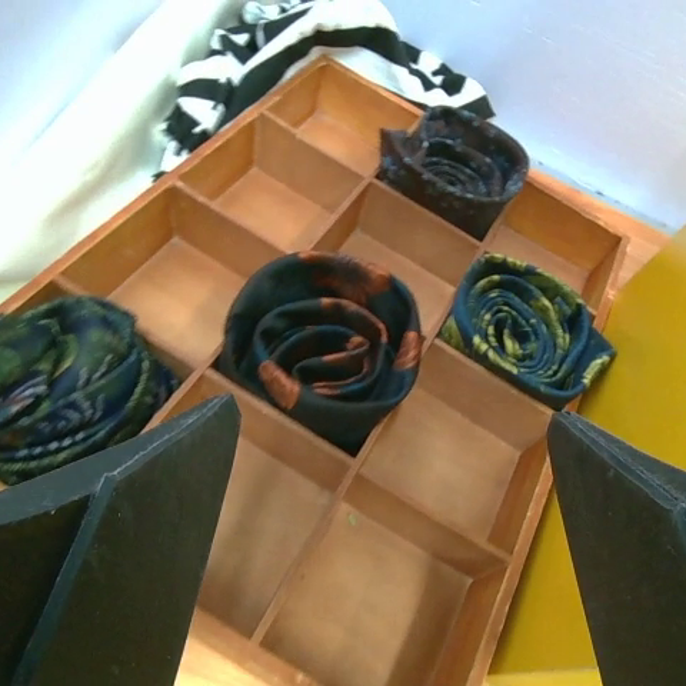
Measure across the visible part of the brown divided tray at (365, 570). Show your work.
Physical size ≈ 26.0 cm
Edge pixels: (87, 238), (538, 517)
Size in pixels = √((538 − 87)² + (517 − 238)²) = 530 px
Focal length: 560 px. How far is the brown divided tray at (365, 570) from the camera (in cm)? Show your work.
Distance from the camera = focal length × physical size / size in pixels = 560 × 26.0 / 530 = 27.5 cm
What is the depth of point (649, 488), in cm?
9.2
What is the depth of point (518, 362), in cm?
32.7
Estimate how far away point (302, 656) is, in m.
0.25
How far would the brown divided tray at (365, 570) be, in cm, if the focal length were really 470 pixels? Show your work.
Distance from the camera = focal length × physical size / size in pixels = 470 × 26.0 / 530 = 23.1 cm
